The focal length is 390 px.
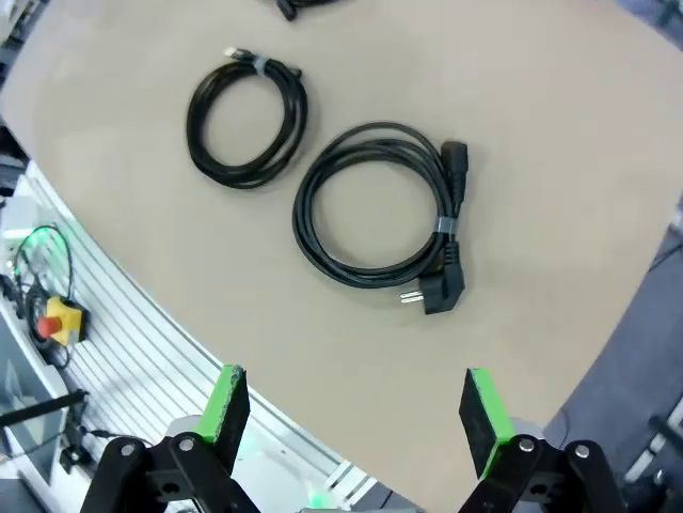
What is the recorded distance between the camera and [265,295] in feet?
1.271

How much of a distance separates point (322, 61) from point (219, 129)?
138mm

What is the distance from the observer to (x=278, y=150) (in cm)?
36.7

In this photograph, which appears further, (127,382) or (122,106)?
(127,382)

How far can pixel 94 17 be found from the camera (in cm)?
48.8

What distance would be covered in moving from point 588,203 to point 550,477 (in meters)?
0.305

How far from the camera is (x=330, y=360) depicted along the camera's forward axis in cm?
37.0

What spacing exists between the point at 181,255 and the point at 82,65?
16.75 inches

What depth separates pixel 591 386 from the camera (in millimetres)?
1055

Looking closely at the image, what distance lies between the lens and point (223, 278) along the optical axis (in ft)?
1.314

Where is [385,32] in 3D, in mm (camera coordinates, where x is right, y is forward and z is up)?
(44, 356, 246)

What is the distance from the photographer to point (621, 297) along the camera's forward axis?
296 mm

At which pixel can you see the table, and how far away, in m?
(566, 160), 0.311 m

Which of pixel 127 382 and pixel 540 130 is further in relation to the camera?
pixel 127 382

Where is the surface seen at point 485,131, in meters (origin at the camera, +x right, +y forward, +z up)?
(0.132, 0.331, 0.125)

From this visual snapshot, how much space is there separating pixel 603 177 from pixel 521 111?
0.334ft

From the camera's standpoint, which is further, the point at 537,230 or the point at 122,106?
the point at 122,106

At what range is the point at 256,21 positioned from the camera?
396 mm
